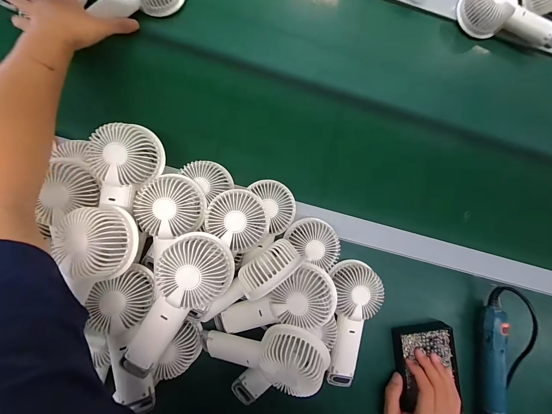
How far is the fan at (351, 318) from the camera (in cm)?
38.3
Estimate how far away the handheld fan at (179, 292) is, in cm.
29.6
